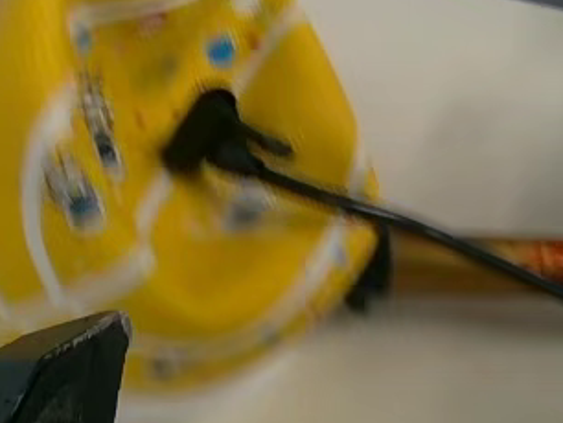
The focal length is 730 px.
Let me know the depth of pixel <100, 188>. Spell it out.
eighteen centimetres
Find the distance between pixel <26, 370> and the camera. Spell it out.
seven centimetres
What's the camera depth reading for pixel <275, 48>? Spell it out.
twenty-eight centimetres
